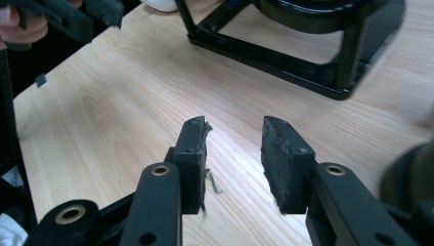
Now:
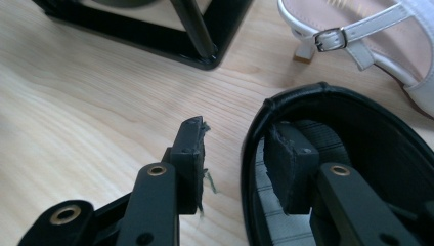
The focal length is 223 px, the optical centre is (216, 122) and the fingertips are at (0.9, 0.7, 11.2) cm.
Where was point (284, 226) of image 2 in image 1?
out of view
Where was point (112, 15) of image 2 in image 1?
[247, 43]
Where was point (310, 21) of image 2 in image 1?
out of view
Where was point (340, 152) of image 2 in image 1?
out of view
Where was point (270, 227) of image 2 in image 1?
out of view
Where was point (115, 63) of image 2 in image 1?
[245, 81]
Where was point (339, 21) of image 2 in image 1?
out of view
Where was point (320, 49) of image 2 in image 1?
out of view
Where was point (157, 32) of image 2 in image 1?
[292, 61]
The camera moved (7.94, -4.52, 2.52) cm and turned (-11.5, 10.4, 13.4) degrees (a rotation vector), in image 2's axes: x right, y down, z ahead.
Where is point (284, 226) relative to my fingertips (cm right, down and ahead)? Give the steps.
In image 1: out of view, so can't triangulate
Estimated depth: about 14.6 cm
Right of the camera = (x - centre x) * depth / focal length = (284 - 216) * 14.6 / 223 = 4.5 cm
Down from the camera = (y - centre y) * depth / focal length = (226 - 122) * 14.6 / 223 = 6.8 cm
Offset = (right, down, depth) - fingertips = (4.5, 6.8, 14.6) - (0.9, 0.7, 11.2) = (3.6, 6.1, 3.4) cm
Is that point where the fingertips would close? no
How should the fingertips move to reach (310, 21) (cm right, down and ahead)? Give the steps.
In image 1: out of view, so can't triangulate
Estimated depth: about 13.1 cm
Right of the camera = (x - centre x) * depth / focal length = (310 - 216) * 13.1 / 223 = 5.5 cm
Down from the camera = (y - centre y) * depth / focal length = (21 - 122) * 13.1 / 223 = -5.9 cm
Offset = (right, down, depth) - fingertips = (5.5, -5.9, 13.1) - (0.9, 0.7, 11.2) = (4.6, -6.6, 1.9) cm
Is that point where the fingertips would close? no
